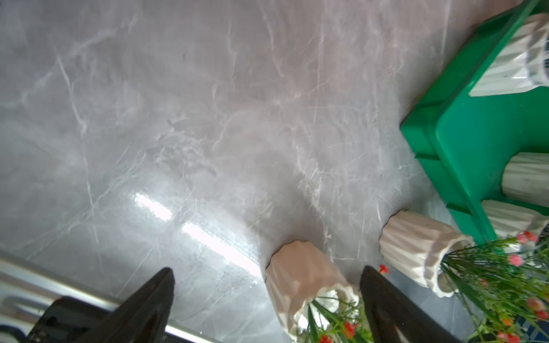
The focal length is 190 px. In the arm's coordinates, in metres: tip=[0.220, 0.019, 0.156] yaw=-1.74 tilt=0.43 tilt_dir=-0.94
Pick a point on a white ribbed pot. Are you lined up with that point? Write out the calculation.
White ribbed pot: at (416, 241)
Spot straight below the gripper: (232, 193)
Error right in the image: about 0.245 m
Error up in the image: about -0.073 m
Image right, in the arm's axes = (cos(yaw), sin(yaw)) = (cos(-1.74), sin(-1.74)) = (-0.168, -0.986)
Image up, in the arm's axes = (-sin(yaw), cos(yaw)) = (0.986, -0.168)
Move = error right * image right + error up * image up = 0.245 * (-0.168, -0.986) + (-0.073) * (0.986, -0.168) = (-0.113, -0.229) m
New position = tip + move = (0.220, 0.019) + (-0.113, -0.229) = (0.107, -0.210) m
Length of the move = sqrt((-0.113)^2 + (-0.229)^2) = 0.255 m
Lined up (within 0.02 m)? 0.255 >= 0.02, so no
